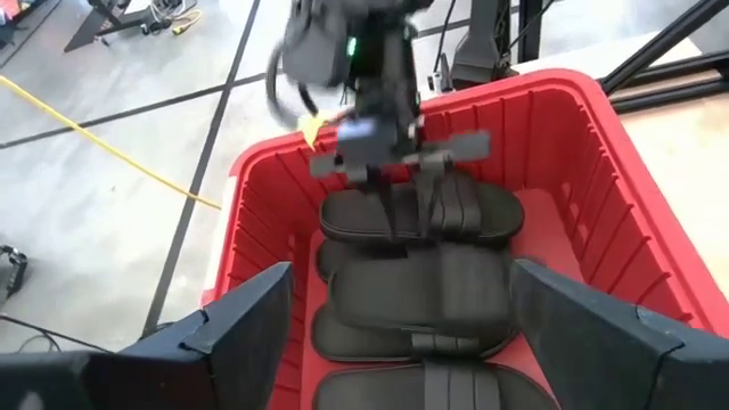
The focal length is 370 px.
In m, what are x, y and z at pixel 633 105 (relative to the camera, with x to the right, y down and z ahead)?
(0.419, -0.163, 0.574)

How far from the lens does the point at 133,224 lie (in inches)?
81.69

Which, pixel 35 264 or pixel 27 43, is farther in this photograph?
pixel 27 43

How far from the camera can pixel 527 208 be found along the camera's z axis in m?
0.531

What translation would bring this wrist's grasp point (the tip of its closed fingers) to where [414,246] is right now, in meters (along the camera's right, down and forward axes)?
(0.047, 0.027, 0.345)

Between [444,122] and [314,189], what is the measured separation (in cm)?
20.2

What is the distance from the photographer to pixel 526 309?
9.6cm

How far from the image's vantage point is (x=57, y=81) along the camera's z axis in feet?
11.188

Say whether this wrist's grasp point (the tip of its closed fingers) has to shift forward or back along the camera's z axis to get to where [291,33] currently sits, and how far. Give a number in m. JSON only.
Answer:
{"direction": "forward", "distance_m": 0.178}

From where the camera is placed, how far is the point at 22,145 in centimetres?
298.1

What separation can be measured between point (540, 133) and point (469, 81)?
0.490ft

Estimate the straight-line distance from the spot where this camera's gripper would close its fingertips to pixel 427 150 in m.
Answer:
0.251

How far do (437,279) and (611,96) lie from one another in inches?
17.58

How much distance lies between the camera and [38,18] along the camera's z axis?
4520mm

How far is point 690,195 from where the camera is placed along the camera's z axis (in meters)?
0.487

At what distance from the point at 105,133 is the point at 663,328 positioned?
10.971ft

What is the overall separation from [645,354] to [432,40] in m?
2.400

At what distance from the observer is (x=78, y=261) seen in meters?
2.058

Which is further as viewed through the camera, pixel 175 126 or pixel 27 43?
pixel 27 43

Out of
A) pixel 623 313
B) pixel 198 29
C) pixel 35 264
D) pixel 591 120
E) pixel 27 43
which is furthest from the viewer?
pixel 27 43

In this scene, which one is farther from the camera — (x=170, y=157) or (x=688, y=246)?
(x=170, y=157)

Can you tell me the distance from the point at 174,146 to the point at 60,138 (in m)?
1.277

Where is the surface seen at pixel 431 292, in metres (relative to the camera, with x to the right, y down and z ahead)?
(0.072, 0.094, 0.414)

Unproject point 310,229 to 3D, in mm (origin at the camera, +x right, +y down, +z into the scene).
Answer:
(-90, 33, 585)

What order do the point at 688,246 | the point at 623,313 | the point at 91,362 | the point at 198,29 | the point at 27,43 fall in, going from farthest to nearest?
the point at 27,43 > the point at 198,29 > the point at 688,246 > the point at 623,313 > the point at 91,362

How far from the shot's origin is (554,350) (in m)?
0.085

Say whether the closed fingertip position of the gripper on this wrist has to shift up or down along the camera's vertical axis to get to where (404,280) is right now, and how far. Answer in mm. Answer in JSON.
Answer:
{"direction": "down", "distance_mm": 63}
